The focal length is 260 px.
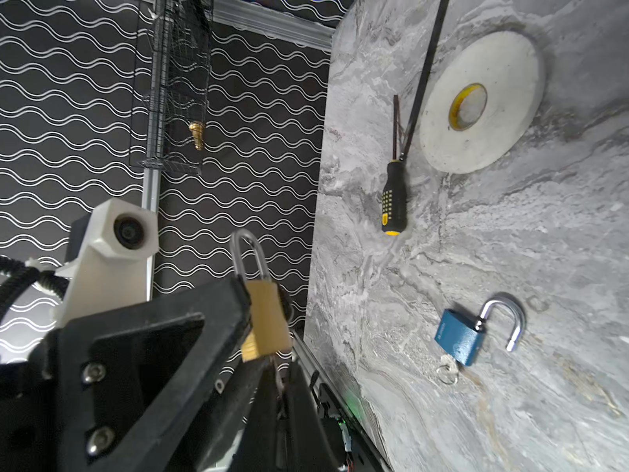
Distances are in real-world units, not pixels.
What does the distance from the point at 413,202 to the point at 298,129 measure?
0.437 meters

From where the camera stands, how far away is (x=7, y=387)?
0.264 feet

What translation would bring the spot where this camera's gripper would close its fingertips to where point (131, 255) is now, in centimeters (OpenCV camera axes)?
(-9.4, -3.7, 4.8)

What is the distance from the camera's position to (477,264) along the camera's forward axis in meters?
0.274

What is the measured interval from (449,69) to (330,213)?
0.322 metres

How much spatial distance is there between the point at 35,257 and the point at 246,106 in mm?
558

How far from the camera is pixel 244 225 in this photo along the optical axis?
65.3cm

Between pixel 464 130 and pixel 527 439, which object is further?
pixel 464 130

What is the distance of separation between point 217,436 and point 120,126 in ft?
2.139

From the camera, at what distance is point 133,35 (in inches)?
20.73

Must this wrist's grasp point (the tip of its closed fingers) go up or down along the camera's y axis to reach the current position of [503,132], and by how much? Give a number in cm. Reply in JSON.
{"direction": "up", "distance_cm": 13.2}

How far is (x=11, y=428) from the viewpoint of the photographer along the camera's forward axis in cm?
7.6

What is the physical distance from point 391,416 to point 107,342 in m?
0.373

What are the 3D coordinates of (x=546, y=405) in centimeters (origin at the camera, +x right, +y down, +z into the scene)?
(16.7, 11.6, 22.0)

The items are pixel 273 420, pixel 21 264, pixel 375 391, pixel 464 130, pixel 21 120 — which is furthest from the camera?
pixel 21 120

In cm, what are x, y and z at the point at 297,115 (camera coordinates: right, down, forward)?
(-5.0, -29.8, 68.5)

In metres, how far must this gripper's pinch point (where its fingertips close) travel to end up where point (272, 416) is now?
0.025

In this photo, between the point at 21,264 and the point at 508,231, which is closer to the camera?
the point at 21,264

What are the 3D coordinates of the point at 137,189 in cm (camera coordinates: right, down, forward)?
(-40.2, -9.8, 54.8)

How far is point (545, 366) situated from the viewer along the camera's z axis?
0.222 meters

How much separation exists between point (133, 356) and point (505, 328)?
0.278 m

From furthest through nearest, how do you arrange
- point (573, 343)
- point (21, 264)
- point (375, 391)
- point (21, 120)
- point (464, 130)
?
1. point (21, 120)
2. point (375, 391)
3. point (464, 130)
4. point (573, 343)
5. point (21, 264)

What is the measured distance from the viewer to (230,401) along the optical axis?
0.100 meters

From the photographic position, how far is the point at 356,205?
18.95 inches

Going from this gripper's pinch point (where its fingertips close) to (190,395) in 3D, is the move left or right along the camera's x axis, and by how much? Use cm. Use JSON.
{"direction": "left", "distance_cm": 2.6}

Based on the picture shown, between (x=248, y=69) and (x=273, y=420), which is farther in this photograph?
(x=248, y=69)

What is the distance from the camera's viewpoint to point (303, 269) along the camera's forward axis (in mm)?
727
